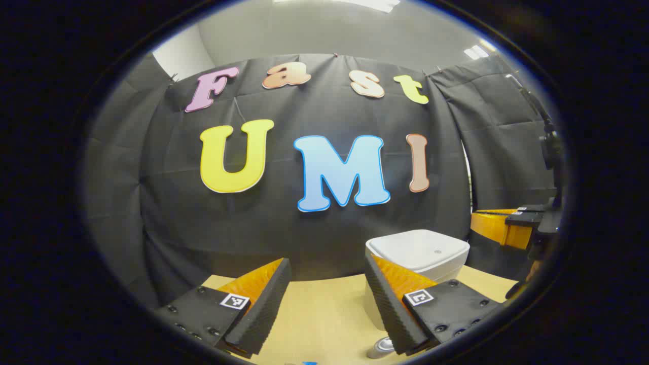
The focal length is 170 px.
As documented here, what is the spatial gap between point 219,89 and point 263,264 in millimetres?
1002

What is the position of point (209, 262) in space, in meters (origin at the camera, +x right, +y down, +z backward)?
(-0.553, 0.407, -0.545)

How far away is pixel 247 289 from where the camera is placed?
87 mm

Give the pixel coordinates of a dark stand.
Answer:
(549, 147)

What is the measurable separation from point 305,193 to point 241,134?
39.2 centimetres

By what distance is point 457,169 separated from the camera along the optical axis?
65.1cm

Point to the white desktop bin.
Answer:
(419, 251)

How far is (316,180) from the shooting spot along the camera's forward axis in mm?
598

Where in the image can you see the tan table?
(324, 314)

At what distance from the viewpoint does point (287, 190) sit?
59.0 centimetres

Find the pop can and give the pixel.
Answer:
[380,348]

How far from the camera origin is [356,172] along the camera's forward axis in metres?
0.608

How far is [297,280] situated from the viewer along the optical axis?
0.594 meters

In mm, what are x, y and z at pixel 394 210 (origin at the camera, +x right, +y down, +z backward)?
(289, 109, -624)

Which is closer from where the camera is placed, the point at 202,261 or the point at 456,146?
the point at 202,261

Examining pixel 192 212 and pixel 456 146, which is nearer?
pixel 192 212

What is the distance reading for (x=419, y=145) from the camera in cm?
63.9

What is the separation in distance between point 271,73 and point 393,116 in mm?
649

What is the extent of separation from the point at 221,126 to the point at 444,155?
3.518ft

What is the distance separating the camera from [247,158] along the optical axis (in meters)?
0.575
